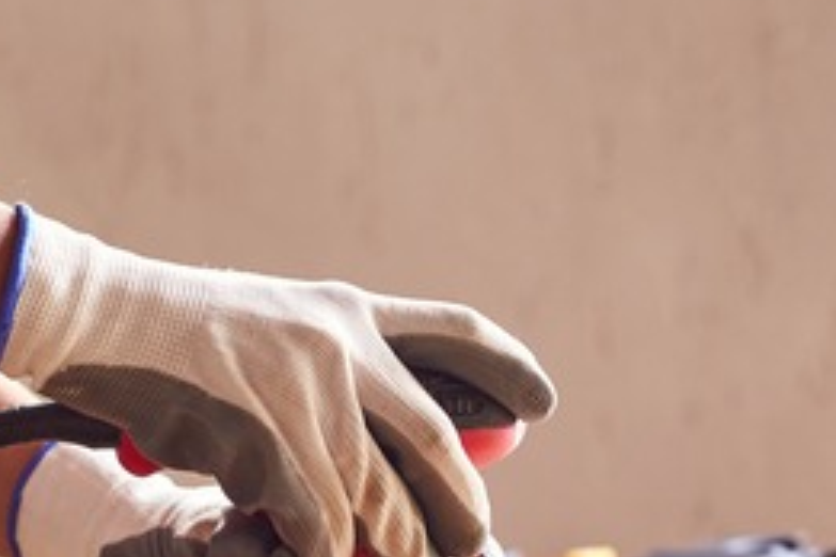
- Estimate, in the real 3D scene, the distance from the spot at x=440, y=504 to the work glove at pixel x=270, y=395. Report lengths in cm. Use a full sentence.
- A string stretched from the spot at x=440, y=504 to the work glove at pixel x=270, y=395 would measure 7 centimetres.
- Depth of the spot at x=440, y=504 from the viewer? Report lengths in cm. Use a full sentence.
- From the viewpoint of this photo, the spot at x=440, y=504 is 127 centimetres away.
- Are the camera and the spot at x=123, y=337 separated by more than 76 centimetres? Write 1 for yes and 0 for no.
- 1
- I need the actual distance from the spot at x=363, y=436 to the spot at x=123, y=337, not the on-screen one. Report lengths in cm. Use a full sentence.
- As the crow flies, the spot at x=363, y=436 to the spot at x=123, y=337 is 9 centimetres.
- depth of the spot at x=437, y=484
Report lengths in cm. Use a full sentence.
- The range from the camera to the spot at x=437, y=484 is 126 centimetres.
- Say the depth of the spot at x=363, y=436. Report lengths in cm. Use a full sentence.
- Measured from the camera, the spot at x=363, y=436 is 124 centimetres away.
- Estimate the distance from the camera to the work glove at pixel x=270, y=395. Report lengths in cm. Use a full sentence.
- Relative to the camera, the work glove at pixel x=270, y=395 sits at a depth of 125 centimetres.
